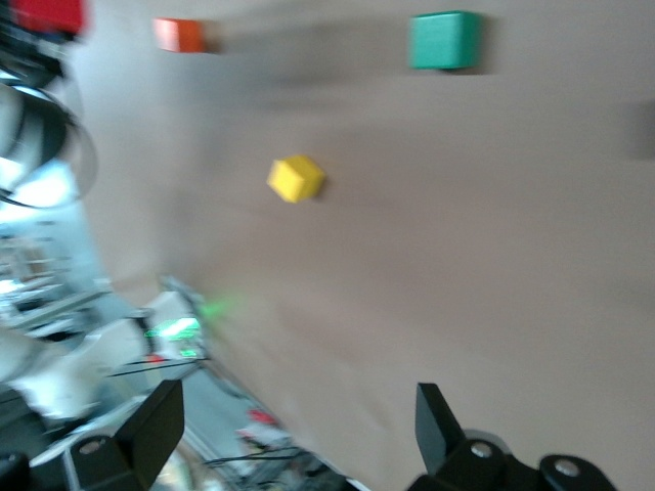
Along the camera's left-right direction, which way would the cube at (444, 38) have to move to get farther from the orange block at (178, 35): right or left? right
If the camera were focused on the cube at (444, 38), would switching to the orange block at (178, 35) mean focusing farther away? yes
If the orange block at (178, 35) and the cube at (444, 38) swapped places, would the orange block at (178, 35) end up farther from the camera than it is now? no
Pulling a string tight with the orange block at (178, 35) as the anchor and the yellow block at (297, 178) as the far end, which way does it stretch in the image, right or left? right
Looking at the front of a transparency of this image, is the cube at (444, 38) on the right or left of the yellow block at (297, 178)? right
